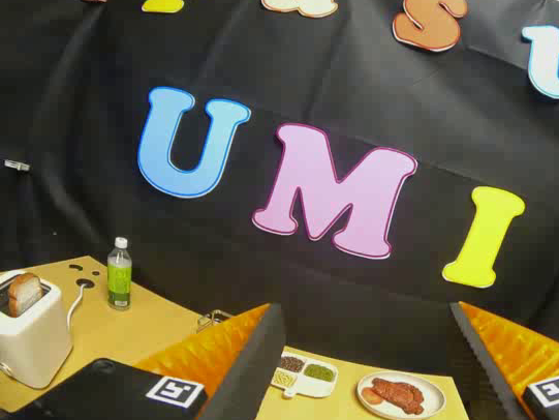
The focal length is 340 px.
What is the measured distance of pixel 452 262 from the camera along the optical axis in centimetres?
76.6

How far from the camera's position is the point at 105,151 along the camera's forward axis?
0.997 meters

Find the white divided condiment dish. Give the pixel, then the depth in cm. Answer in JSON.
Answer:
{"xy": [305, 376], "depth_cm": 67.4}

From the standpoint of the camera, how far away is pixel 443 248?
0.768 m

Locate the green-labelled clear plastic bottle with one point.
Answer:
(119,273)

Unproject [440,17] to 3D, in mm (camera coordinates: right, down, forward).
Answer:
(414, -615, 714)

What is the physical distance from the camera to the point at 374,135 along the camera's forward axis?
78.7cm

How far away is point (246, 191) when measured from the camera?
87.8cm

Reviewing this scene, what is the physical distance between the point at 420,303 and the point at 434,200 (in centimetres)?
31.4

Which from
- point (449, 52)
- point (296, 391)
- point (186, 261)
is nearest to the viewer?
point (296, 391)

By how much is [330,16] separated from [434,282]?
0.882 metres

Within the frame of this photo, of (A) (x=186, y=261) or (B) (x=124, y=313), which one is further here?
(A) (x=186, y=261)

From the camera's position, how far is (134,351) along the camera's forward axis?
63.2 centimetres

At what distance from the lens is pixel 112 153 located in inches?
38.99

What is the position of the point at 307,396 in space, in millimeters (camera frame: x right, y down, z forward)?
(26, 451, 614)

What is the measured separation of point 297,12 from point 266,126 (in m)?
0.399

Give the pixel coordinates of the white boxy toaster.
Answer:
(21, 331)

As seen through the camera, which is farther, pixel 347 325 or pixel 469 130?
pixel 347 325

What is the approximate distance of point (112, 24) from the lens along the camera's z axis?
994mm

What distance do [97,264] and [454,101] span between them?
1.186 meters
